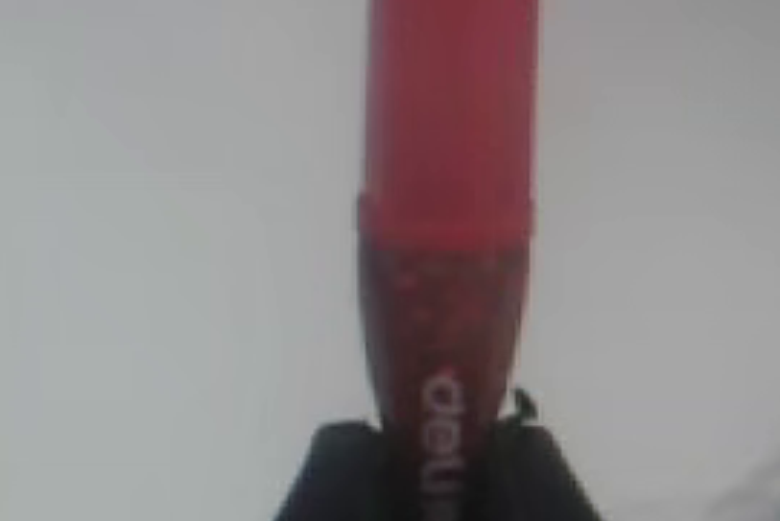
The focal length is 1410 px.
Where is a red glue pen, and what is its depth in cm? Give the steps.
Position in the image: (453, 18)
Edges: (370, 350), (511, 354)
Size in pixels = √((511 − 370)² + (354 − 350)²) = 141 px
True size ≈ 1.1 cm
Distance from the camera = focal length × true size ÷ size in pixels = 1410 × 1.1 ÷ 141 = 11.0 cm
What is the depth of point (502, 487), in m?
0.104
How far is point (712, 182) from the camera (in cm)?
64.9
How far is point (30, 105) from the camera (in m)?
0.698
